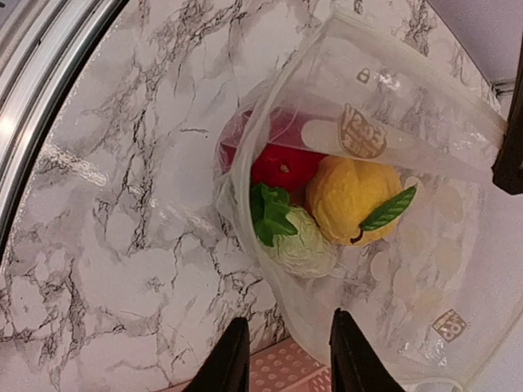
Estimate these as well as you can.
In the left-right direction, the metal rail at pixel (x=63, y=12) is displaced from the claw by 20.2 cm to the left.
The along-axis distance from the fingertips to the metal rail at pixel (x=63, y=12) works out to 19.5 cm.
